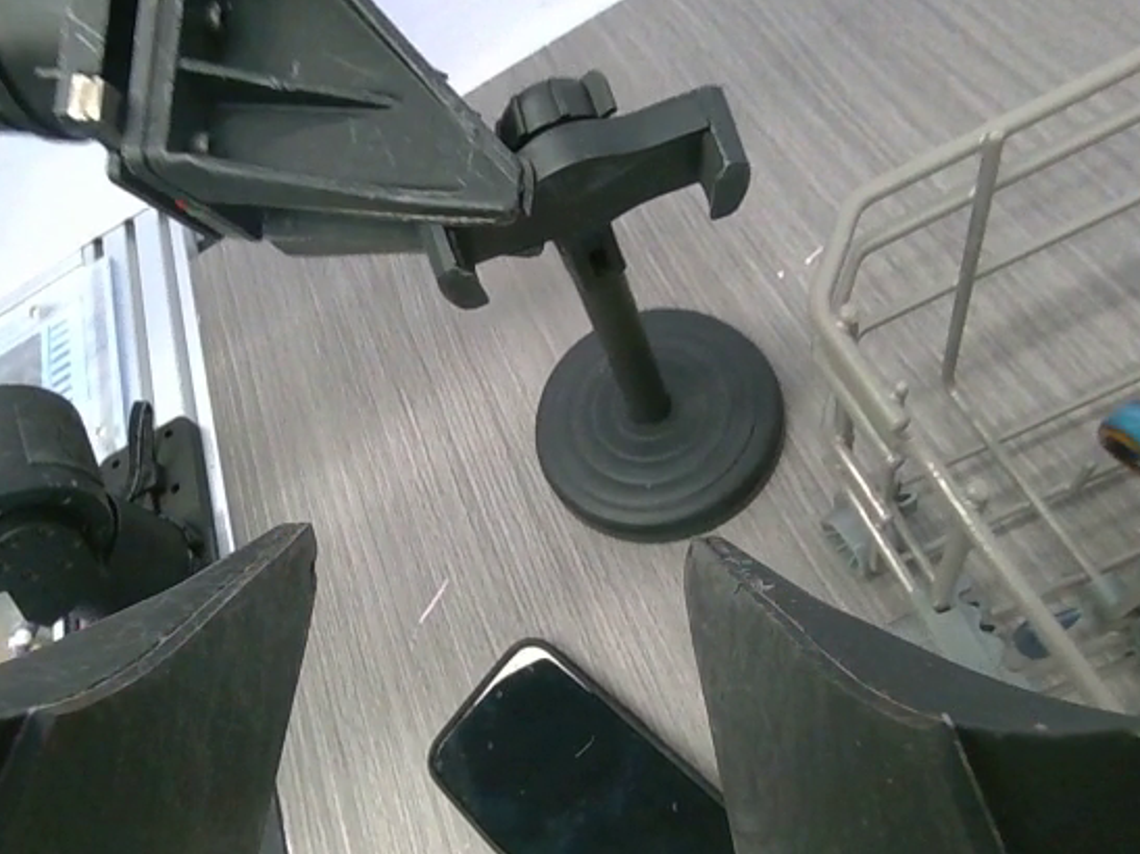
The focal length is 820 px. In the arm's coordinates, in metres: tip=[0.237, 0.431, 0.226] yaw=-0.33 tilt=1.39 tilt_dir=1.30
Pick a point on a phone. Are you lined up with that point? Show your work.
Phone: pixel (603, 821)
Where the gripper would land if lowered straight down: (688, 744)
Offset right in the image ≈ -0.034 m
Offset up in the image ≈ -0.027 m
Image right, in the arm's axes = (cos(yaw), sin(yaw)) = (cos(-0.33), sin(-0.33)) = (0.946, -0.324)
Image up, in the arm's axes = (-sin(yaw), cos(yaw)) = (0.324, 0.946)
Move = offset right · image right + offset up · image up = -0.034 · (0.946, -0.324) + (-0.027) · (0.324, 0.946) = (-0.041, -0.015) m
Goal = tip + move = (0.237, 0.431) + (-0.041, -0.015) = (0.196, 0.416) m
Distance to move = √((-0.041)² + (-0.015)²) = 0.044 m
Lined up (within 0.02 m)? 0.044 ≥ 0.02, so no
